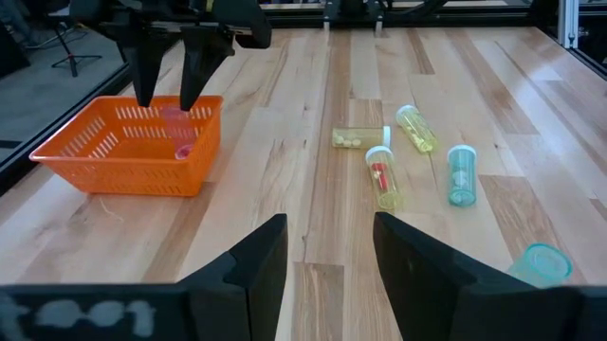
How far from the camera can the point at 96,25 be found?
0.937 ft

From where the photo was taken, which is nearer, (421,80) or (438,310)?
(438,310)

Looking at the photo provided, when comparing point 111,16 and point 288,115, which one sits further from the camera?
point 288,115

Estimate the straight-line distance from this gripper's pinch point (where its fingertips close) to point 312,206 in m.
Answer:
0.178

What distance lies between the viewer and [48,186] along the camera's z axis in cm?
32.4

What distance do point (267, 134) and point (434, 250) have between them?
0.318 meters

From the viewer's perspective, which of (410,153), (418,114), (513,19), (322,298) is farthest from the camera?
(513,19)

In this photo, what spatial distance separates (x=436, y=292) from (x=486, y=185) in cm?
27.7

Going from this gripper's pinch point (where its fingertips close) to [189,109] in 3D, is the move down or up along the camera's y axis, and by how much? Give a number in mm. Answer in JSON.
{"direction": "up", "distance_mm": 82}

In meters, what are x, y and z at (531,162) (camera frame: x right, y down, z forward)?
(0.237, -0.012, 0.319)

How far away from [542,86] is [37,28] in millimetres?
4498

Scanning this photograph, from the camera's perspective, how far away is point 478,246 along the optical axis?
0.249 metres

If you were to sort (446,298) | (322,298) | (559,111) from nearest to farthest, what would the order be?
(446,298) → (322,298) → (559,111)

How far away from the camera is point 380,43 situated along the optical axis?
57.5cm

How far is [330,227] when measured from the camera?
0.270 meters

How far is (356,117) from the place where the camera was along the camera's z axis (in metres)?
0.394

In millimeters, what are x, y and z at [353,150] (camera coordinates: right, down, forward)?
(53, -27, 346)

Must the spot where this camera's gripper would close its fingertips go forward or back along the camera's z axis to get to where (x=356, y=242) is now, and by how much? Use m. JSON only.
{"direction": "forward", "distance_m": 0.148}

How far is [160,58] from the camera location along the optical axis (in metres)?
0.326

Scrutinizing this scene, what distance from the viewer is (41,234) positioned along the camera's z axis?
0.277 metres

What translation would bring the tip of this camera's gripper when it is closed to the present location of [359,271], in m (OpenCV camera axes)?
(0.032, 0.057, 0.128)

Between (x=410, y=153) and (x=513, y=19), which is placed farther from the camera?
(x=513, y=19)

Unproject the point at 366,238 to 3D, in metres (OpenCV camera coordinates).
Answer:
(0.051, 0.055, 0.260)

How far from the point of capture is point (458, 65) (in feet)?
1.608

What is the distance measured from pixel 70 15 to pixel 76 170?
0.146 m

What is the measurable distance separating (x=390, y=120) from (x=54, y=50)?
12.400 feet

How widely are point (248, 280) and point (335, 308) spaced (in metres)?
0.176
